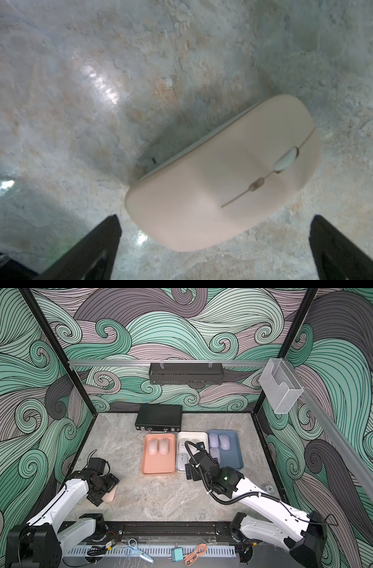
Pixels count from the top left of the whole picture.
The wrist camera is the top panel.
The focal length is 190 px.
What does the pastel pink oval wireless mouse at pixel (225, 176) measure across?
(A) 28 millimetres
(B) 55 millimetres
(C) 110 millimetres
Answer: B
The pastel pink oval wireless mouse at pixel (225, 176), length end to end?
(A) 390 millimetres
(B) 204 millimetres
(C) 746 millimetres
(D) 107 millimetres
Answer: D
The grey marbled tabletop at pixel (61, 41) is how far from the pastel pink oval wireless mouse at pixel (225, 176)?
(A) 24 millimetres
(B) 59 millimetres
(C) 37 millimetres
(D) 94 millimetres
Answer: D
